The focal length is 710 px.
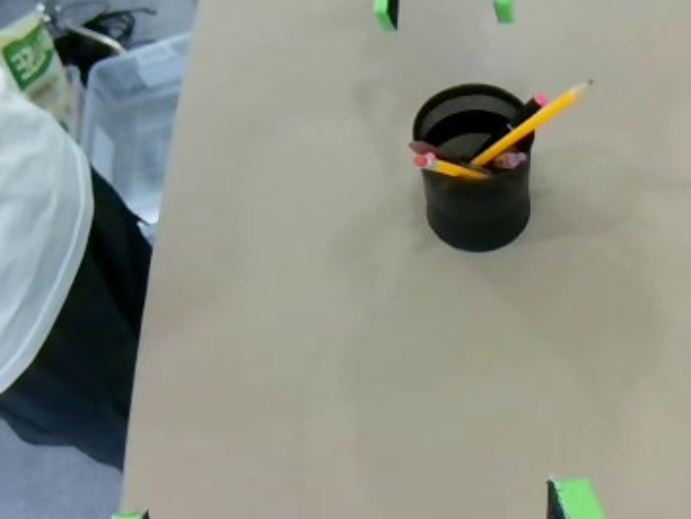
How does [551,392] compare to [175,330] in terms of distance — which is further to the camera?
[175,330]

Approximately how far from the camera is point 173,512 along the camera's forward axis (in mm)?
490

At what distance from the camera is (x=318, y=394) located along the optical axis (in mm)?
512

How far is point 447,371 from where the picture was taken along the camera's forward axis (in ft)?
1.643

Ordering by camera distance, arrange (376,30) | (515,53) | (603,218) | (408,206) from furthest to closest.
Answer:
(376,30), (515,53), (408,206), (603,218)

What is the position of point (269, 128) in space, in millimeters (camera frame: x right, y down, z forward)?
(-69, -120, 636)

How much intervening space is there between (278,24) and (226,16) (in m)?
0.066

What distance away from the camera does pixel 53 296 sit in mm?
677

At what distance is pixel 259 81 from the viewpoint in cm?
66.6

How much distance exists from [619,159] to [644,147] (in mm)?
27

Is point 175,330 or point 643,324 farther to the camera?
point 175,330

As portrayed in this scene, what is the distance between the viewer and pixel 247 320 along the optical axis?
55.1cm

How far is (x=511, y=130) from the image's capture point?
484 mm

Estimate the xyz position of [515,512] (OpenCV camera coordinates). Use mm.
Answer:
(115, 167, 444)

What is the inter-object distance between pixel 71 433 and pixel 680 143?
28.82 inches

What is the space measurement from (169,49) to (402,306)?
1572 mm

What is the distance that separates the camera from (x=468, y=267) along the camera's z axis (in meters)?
0.534

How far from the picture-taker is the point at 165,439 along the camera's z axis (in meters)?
0.518

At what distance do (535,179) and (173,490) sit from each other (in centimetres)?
37.3

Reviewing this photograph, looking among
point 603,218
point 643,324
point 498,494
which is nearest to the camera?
point 498,494

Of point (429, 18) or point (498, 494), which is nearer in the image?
point (498, 494)

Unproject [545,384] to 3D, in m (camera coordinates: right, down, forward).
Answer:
(0.141, 0.087, 0.480)

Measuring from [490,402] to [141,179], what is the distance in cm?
153.0
